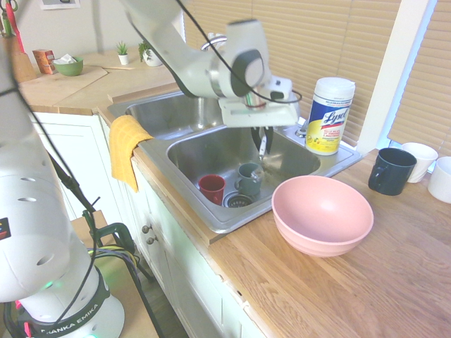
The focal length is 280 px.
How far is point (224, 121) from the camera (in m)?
0.73
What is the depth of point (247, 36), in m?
0.53
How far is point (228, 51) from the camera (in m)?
0.51
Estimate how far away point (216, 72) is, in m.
0.52
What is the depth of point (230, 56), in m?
0.50
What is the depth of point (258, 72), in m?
0.55
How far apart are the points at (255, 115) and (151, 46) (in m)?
0.29
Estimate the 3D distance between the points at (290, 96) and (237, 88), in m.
0.16
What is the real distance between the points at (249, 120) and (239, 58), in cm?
21.6
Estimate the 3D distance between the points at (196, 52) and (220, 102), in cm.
16.9
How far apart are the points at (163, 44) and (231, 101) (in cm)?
23.1
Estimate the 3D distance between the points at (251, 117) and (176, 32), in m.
0.27
